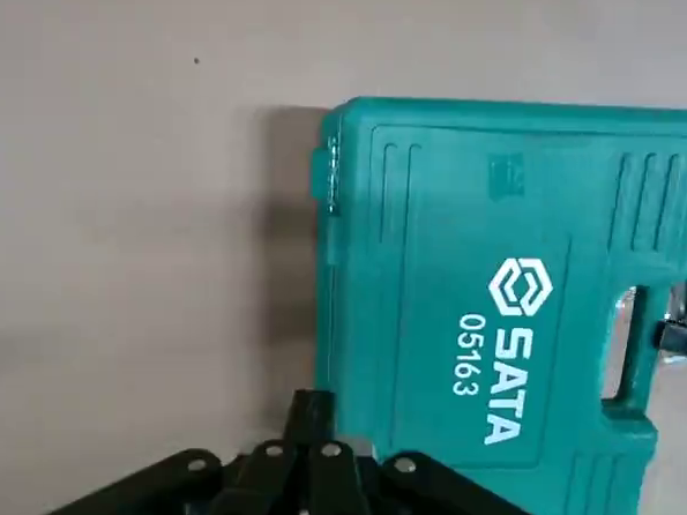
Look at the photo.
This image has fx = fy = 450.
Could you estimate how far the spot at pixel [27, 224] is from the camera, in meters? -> 0.266 m
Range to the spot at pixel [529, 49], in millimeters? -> 452 mm
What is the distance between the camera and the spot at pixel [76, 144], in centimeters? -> 27.3 cm
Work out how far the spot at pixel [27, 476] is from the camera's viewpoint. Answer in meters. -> 0.288 m
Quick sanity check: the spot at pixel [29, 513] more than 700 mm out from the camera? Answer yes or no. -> no
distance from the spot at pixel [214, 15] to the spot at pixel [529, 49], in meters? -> 0.315 m
